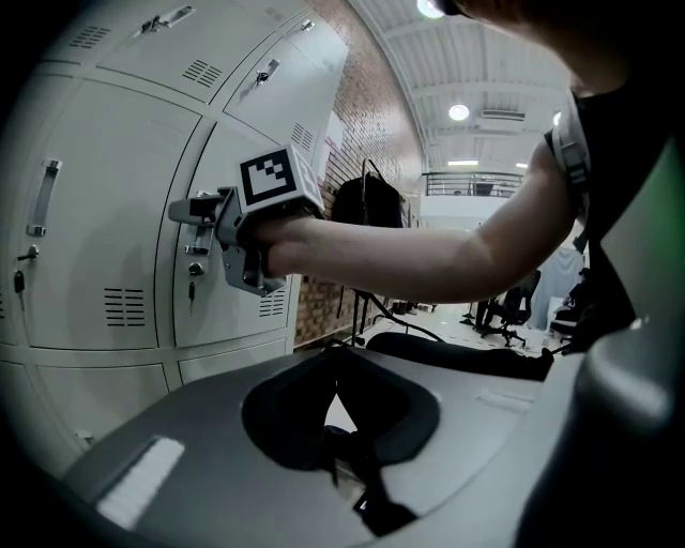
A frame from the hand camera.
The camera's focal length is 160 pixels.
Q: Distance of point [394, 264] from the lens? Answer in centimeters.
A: 14.0cm.
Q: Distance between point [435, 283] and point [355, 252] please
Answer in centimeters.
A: 7.9cm.
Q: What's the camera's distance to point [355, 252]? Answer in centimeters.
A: 14.2cm.
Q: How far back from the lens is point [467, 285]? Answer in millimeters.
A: 133mm.
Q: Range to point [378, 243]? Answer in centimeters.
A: 14.2cm.
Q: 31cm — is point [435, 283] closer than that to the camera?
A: Yes.
